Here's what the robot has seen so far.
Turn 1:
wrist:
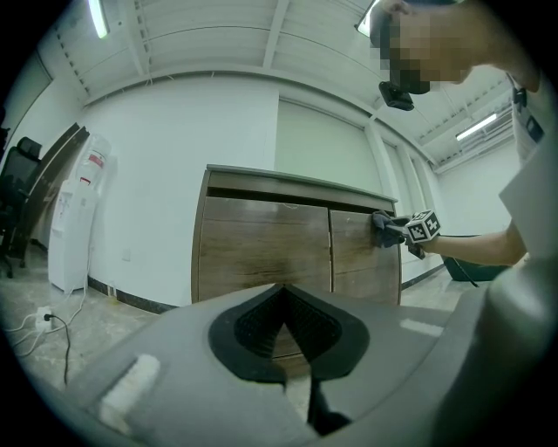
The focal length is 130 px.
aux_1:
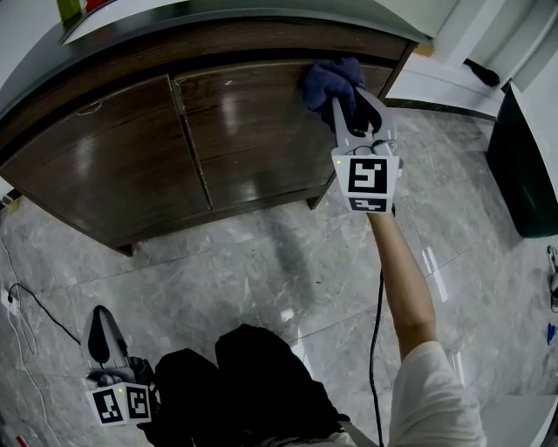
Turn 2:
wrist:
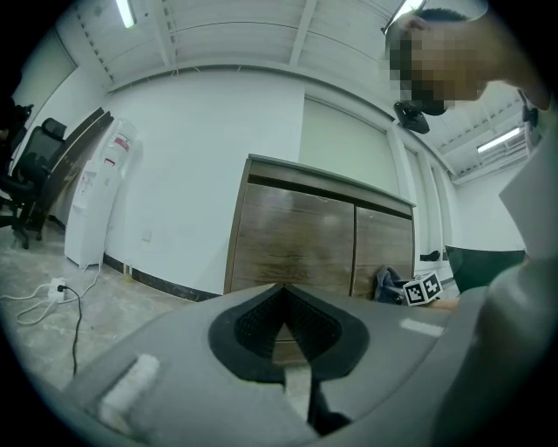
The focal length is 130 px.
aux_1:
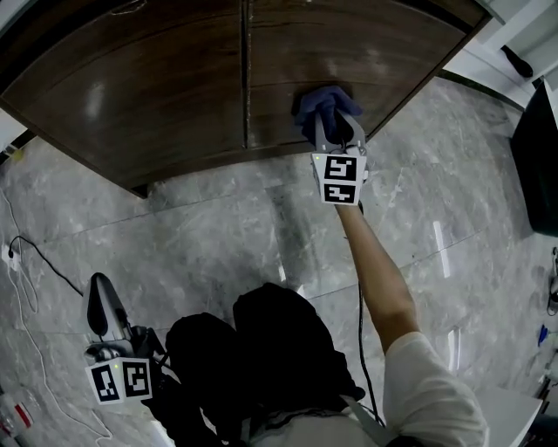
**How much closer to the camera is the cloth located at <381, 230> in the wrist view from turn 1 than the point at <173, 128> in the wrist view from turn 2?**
436mm

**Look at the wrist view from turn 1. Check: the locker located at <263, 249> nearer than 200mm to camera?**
no

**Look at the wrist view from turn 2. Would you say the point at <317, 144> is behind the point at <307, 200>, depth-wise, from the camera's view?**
yes

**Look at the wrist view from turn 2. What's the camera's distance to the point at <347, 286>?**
363mm

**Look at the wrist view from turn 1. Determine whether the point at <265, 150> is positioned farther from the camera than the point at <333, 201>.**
yes

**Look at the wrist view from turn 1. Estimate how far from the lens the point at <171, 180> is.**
767mm

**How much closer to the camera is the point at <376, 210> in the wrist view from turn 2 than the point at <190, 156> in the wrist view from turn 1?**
410mm

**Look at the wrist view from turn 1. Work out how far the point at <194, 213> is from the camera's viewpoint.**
775mm

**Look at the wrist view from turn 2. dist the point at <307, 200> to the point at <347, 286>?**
298mm

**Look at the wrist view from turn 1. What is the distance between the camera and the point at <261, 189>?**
350mm

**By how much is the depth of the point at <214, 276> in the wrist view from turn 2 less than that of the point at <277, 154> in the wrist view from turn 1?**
439mm

